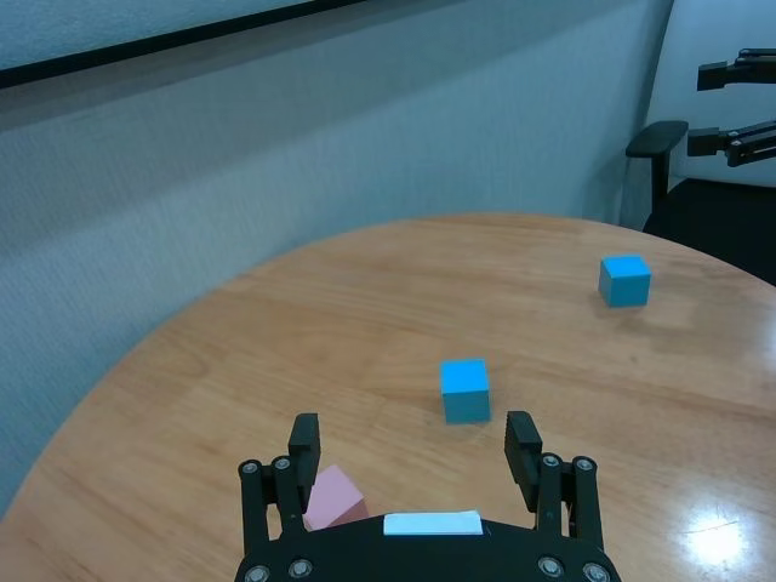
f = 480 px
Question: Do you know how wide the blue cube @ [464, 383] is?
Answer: Roughly 29 millimeters

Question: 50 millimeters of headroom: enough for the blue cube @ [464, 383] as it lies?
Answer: Yes

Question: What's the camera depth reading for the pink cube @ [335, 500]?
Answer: Roughly 254 millimeters

